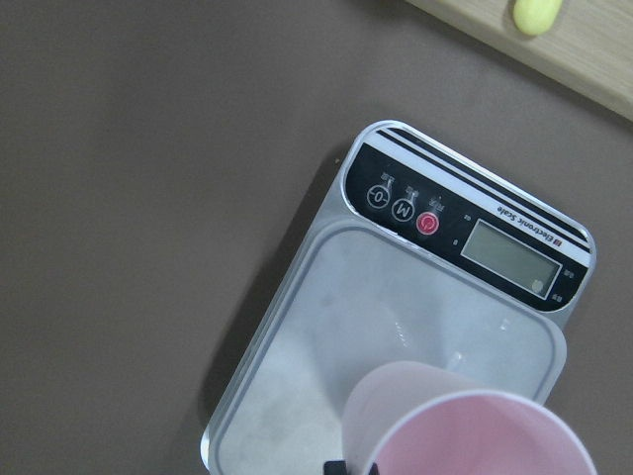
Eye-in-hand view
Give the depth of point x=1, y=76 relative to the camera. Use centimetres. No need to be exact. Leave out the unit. 23
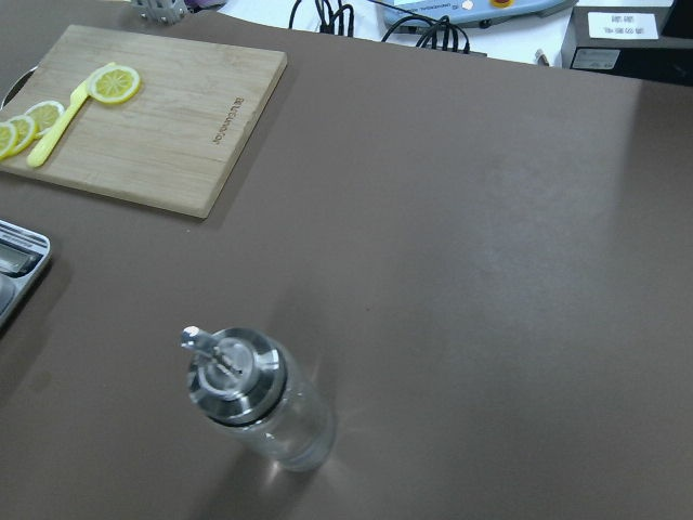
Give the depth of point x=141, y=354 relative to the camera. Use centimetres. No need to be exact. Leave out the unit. 46
